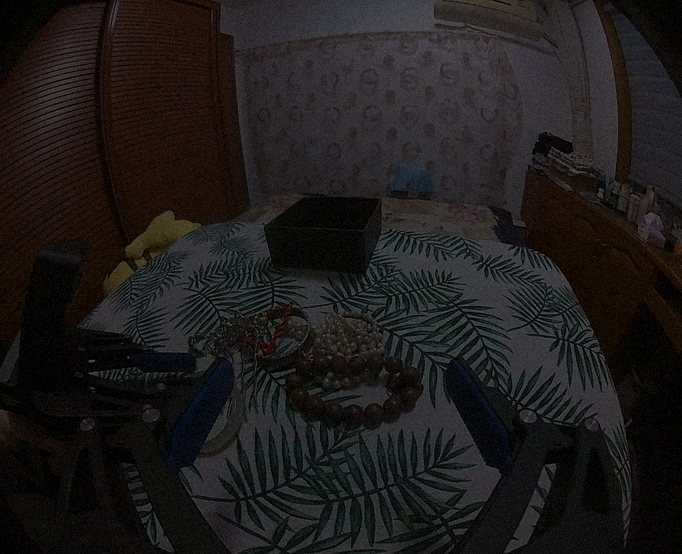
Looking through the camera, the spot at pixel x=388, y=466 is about five inches away.
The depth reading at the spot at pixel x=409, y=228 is forty-five inches.
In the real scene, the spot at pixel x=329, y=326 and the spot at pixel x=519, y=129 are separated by eighty-nine inches, point to point.
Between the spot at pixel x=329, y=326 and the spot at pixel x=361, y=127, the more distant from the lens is the spot at pixel x=361, y=127.
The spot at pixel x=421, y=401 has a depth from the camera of seven inches.
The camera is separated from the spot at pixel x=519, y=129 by fifty-six inches.
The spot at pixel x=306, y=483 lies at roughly five inches from the camera.
